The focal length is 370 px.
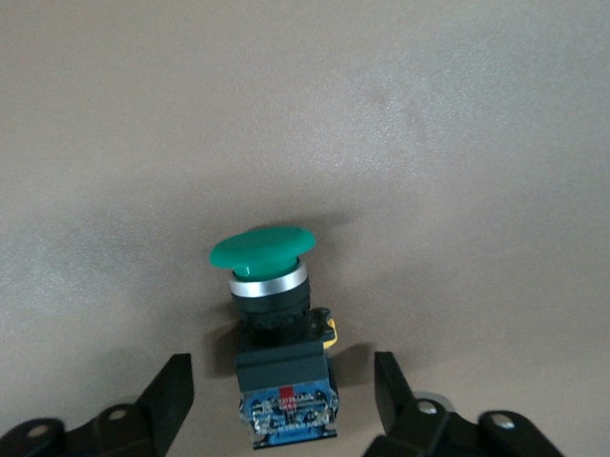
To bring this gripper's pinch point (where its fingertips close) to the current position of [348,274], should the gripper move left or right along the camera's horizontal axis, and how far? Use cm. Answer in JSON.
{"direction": "right", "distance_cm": 2.9}

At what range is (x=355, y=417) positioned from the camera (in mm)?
168

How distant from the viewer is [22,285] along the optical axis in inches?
6.16

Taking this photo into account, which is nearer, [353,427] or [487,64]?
[487,64]

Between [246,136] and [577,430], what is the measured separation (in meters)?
0.20

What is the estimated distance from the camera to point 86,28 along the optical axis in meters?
0.14

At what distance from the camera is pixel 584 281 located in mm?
162

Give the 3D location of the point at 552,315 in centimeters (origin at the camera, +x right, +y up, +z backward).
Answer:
(11.0, -3.8, -16.4)

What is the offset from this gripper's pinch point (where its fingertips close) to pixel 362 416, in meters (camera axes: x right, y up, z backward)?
(0.036, -0.026, -0.005)

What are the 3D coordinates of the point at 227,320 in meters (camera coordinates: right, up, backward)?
(-0.035, -0.040, -0.161)

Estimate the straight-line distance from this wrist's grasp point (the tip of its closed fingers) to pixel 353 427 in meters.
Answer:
0.04

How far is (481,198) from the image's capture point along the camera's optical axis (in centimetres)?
15.6

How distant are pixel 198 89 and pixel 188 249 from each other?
66 millimetres

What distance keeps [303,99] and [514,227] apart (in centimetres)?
10.5

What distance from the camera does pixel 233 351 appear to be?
16.3 cm

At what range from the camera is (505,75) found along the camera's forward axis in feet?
0.49

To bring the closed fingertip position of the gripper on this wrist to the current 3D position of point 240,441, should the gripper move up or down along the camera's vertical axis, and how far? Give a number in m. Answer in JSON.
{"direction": "down", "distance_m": 0.038}

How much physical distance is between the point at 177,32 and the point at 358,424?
0.608 ft

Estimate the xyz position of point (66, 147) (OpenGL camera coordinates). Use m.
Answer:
(-0.099, 0.034, -0.149)

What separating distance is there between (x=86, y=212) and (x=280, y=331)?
95 millimetres

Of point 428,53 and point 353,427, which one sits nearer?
point 428,53

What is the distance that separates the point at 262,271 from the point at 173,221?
48 millimetres

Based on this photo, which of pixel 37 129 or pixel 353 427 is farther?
pixel 353 427

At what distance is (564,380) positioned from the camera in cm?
16.8

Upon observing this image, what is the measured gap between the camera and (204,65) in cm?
14.7
